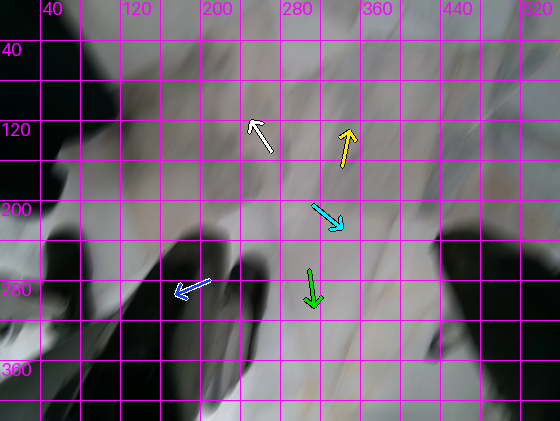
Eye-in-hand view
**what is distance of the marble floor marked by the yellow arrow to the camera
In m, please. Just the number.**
0.610

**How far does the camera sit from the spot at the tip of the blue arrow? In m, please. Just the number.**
0.065

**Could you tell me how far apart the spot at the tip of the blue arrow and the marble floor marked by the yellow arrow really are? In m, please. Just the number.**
0.581

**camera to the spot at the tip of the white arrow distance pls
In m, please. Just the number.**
0.607

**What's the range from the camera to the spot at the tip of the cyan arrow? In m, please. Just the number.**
0.613

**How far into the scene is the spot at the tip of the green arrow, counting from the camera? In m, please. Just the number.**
0.613

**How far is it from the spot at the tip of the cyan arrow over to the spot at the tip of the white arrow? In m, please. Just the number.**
0.242

